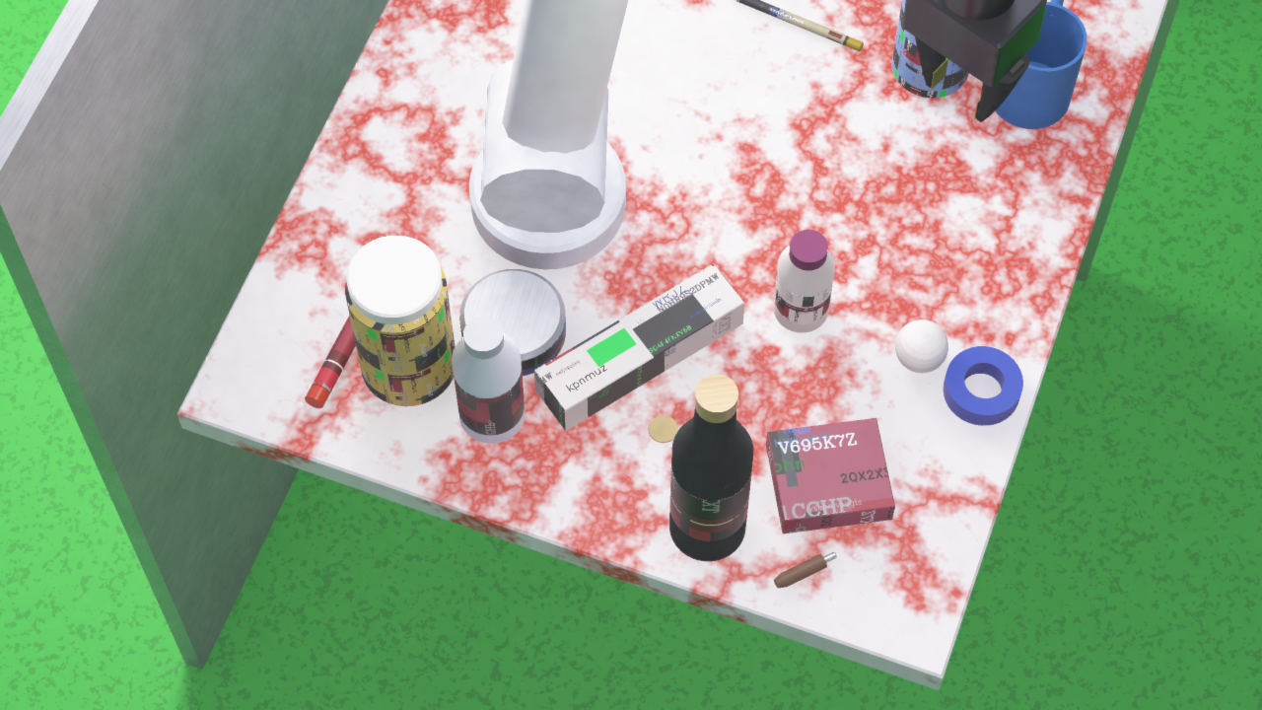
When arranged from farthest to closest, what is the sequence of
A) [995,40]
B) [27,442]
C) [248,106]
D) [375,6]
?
[27,442]
[375,6]
[248,106]
[995,40]

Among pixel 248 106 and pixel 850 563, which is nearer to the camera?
pixel 850 563

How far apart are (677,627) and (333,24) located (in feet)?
2.388

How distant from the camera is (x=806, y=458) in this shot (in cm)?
193.1

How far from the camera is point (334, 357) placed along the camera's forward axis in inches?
78.09

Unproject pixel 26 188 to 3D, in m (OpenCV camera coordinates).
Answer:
(-0.431, -0.118, 1.761)

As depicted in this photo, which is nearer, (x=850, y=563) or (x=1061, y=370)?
(x=850, y=563)

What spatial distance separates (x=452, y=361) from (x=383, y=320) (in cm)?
6.9

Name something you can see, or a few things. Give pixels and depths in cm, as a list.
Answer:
- jar (400, 320): 185.5 cm

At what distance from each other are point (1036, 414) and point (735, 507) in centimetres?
92.0

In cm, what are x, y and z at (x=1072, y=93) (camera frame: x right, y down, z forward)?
(37.2, -22.1, 208.7)

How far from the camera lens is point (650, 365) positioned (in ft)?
6.457

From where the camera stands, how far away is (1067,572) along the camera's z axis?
260.0 centimetres

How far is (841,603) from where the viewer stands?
1903 millimetres

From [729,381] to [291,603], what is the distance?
0.980 meters

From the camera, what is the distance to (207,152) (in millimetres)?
2086

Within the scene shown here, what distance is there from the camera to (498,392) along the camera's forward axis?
1.891 metres

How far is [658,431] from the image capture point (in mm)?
1969
